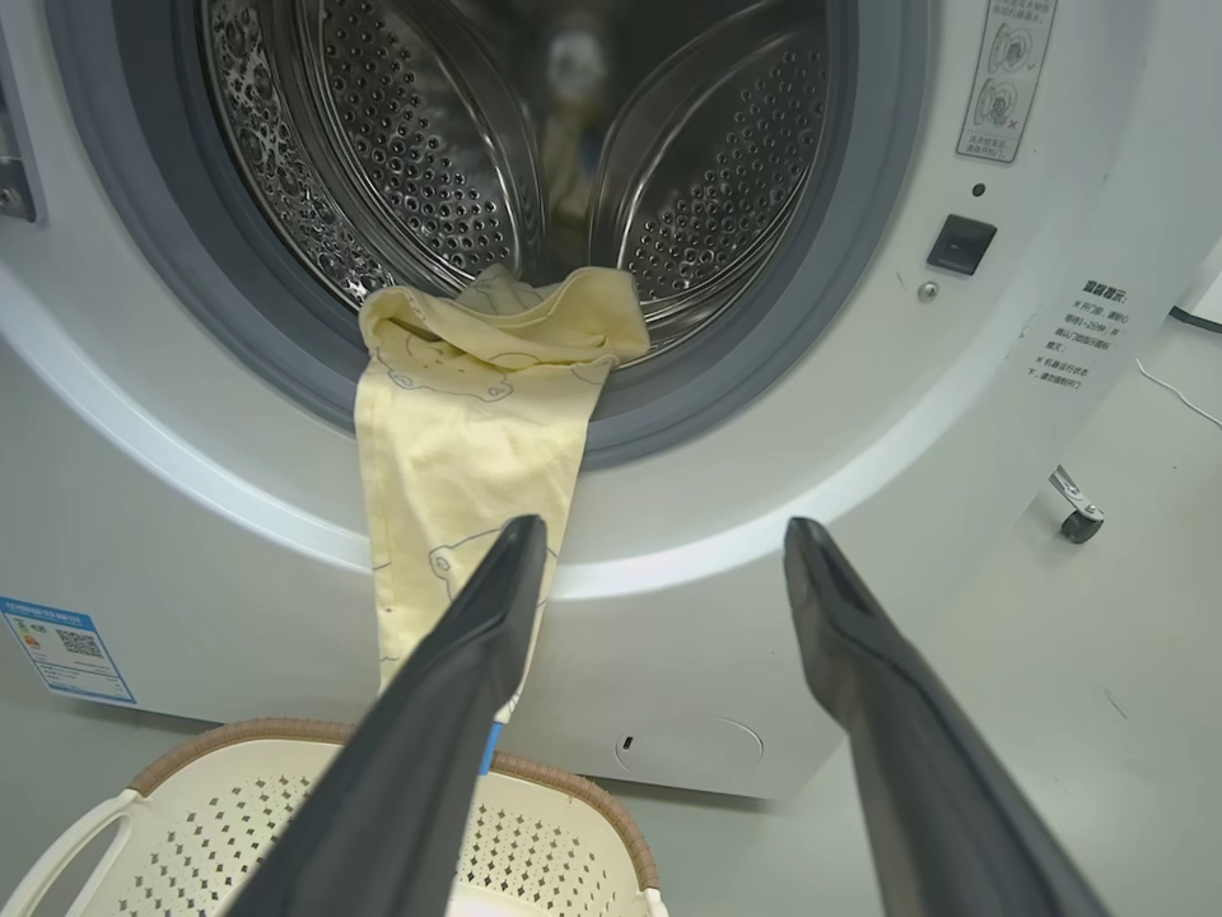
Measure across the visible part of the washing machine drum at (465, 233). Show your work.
Physical size ~ 31.6 cm
Opposite edges: (133, 233), (880, 233)
Size in pixels = 880 - 133 = 747 px
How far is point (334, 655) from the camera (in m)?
0.370
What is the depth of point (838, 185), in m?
0.249
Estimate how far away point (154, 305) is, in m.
0.274
